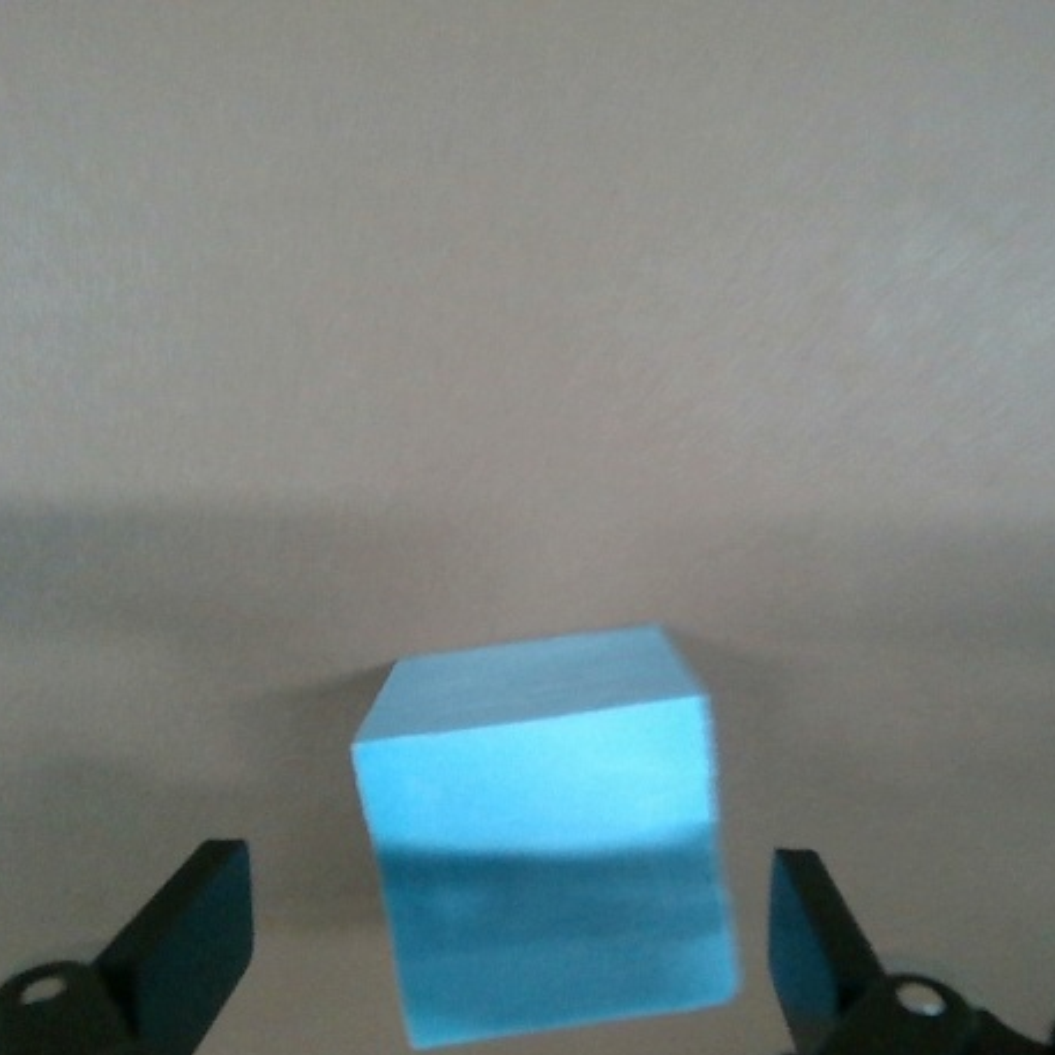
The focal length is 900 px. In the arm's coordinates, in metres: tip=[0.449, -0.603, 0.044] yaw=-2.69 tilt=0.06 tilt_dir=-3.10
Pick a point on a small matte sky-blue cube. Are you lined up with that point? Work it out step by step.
Small matte sky-blue cube: at (539, 774)
Spot straight below the gripper: (512, 902)
Error right in the image ≈ 0.005 m
Error up in the image ≈ 0.030 m
Image right, in the arm's axes = (cos(yaw), sin(yaw)) = (cos(-2.69), sin(-2.69)) = (-0.900, -0.436)
Image up, in the arm's axes = (-sin(yaw), cos(yaw)) = (0.436, -0.900)
Move = error right × image right + error up × image up = 0.005 × (-0.900, -0.436) + 0.030 × (0.436, -0.900) = (0.009, -0.029) m
New position = tip + move = (0.449, -0.603) + (0.009, -0.029) = (0.458, -0.632) m
Length of the move = √(0.009² + (-0.029)²) = 0.030 m
Lined up (within 0.02 m)? 0.030 ≥ 0.02, so no
